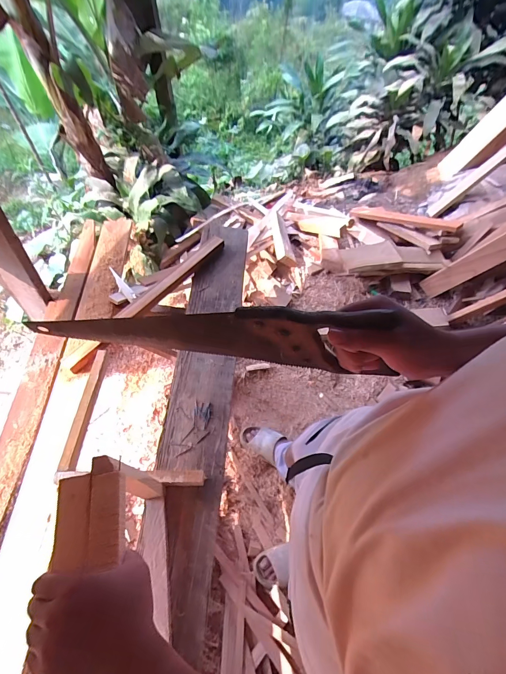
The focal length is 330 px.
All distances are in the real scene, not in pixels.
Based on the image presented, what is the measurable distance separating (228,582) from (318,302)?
1.293 metres

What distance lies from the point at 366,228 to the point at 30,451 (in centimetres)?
200.3

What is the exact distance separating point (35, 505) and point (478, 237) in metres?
2.193

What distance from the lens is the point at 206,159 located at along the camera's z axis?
1.890 meters

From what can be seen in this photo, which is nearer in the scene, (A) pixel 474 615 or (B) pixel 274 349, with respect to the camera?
(A) pixel 474 615

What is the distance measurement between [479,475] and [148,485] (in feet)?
1.979

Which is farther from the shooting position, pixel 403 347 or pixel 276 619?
pixel 276 619

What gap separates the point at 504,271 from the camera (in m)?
1.644

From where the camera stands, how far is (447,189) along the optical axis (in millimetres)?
2146

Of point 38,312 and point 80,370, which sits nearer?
point 80,370

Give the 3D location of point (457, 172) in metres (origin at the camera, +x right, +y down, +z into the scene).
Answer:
(1.354, -1.091, 2.184)

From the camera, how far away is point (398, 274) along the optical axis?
1794 mm

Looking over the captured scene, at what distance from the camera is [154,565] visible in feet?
1.994

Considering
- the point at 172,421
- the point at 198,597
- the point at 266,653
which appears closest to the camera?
the point at 198,597

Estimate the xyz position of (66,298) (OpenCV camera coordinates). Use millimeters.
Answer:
(-531, -109, 942)

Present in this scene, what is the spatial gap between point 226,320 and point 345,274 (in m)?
1.603

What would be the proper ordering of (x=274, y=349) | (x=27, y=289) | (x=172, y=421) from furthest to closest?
(x=27, y=289) → (x=172, y=421) → (x=274, y=349)

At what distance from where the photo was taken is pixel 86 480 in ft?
1.412

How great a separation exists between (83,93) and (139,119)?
37.7 cm

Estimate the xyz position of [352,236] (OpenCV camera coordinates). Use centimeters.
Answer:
(62.3, -63.1, 207.4)

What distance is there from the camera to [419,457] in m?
0.274

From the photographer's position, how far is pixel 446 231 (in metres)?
1.849

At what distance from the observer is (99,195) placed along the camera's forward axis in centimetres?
155.2
